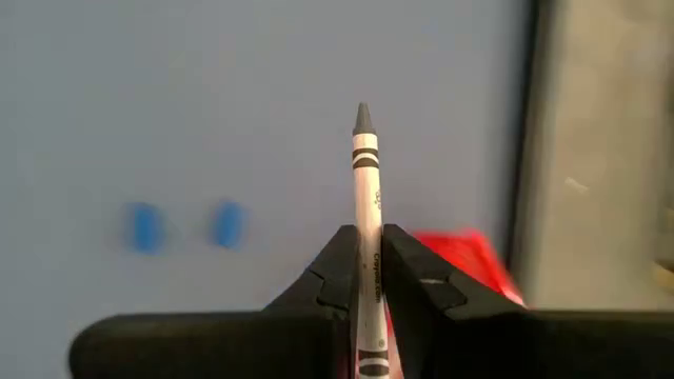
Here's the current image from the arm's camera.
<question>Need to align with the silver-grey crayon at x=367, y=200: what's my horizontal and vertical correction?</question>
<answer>left by 0.2 centimeters / up by 1.7 centimeters</answer>
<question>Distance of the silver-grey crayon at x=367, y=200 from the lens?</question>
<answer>10.1 centimeters</answer>
